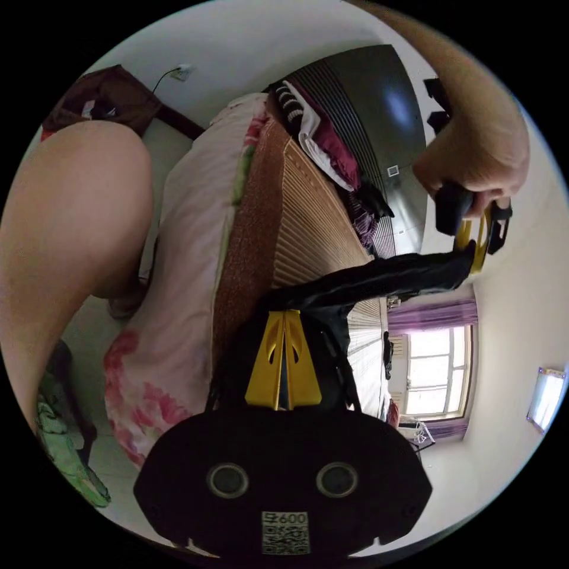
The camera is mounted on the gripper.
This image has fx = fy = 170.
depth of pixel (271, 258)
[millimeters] 259
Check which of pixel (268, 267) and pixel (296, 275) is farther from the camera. pixel (296, 275)
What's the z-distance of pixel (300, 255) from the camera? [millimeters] 331
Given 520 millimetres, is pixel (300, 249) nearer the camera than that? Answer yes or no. Yes
